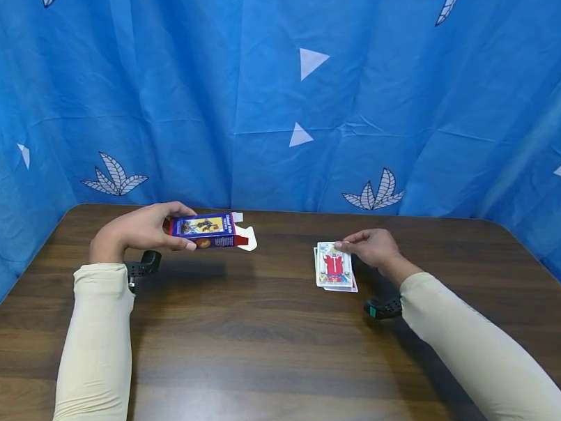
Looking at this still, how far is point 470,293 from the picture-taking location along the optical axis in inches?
25.74

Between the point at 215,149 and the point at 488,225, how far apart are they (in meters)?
0.644

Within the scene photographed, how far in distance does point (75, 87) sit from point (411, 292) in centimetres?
66.3

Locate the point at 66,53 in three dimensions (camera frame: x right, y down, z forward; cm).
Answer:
(-35.4, -29.2, 48.2)

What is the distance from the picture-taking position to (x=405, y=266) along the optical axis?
0.524 m

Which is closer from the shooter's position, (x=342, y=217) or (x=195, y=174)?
(x=195, y=174)

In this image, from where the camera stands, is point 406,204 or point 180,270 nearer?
point 180,270

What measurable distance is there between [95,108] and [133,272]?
0.372 metres

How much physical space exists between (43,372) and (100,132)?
468mm

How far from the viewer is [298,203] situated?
0.764 meters

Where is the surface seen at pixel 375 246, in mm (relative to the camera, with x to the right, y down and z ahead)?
(157, 67, 577)

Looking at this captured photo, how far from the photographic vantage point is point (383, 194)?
0.752 metres

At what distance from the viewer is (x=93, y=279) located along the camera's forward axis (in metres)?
0.362

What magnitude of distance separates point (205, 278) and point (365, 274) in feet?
1.021

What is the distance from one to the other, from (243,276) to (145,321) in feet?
0.633

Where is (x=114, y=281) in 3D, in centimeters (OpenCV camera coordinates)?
(-20.5, 9.9, 37.1)

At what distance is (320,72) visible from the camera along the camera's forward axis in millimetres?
569

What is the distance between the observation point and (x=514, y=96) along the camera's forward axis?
0.621m

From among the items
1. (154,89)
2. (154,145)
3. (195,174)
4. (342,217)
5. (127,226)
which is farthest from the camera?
(342,217)

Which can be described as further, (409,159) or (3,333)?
(409,159)

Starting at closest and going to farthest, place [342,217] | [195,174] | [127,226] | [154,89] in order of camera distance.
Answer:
1. [127,226]
2. [154,89]
3. [195,174]
4. [342,217]

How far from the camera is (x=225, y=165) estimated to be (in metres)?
0.668

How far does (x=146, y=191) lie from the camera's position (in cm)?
70.1
